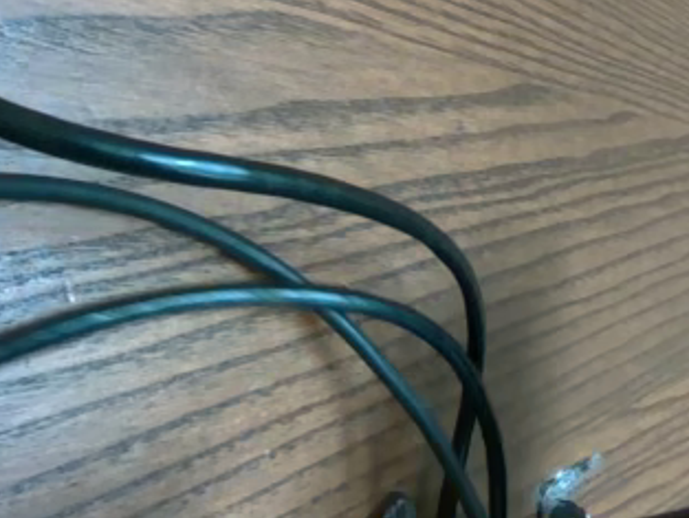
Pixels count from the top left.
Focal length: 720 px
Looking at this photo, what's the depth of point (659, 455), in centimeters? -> 28.5
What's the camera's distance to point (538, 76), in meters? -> 0.231
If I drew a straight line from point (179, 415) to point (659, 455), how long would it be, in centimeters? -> 22.5
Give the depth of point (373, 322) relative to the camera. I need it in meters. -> 0.174
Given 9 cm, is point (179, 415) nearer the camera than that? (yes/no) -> no
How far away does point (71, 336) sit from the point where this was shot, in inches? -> 5.0
